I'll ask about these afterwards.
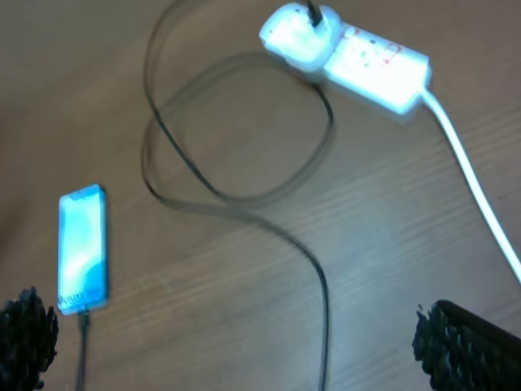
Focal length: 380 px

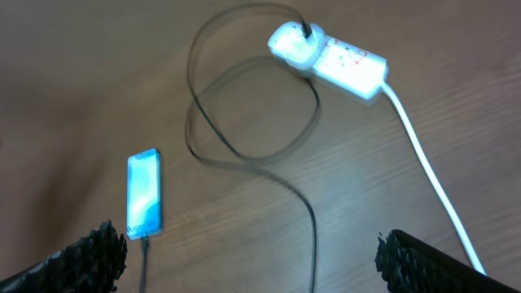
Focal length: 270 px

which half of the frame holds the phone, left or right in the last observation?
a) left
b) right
a) left
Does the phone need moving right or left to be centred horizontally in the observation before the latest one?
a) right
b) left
a) right
